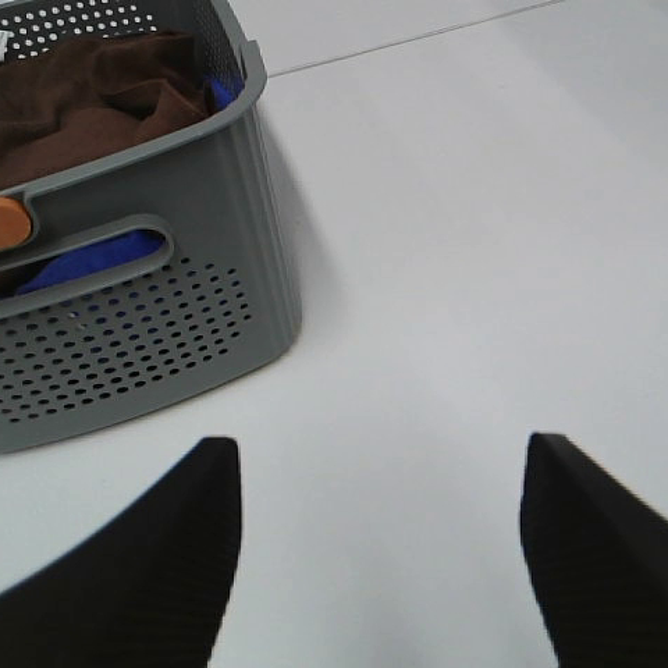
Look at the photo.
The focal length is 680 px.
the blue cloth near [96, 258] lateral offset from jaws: Left 13.6 centimetres.
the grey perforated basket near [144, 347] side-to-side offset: Left 12.8 centimetres.
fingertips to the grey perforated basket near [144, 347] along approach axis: 25.4 centimetres.
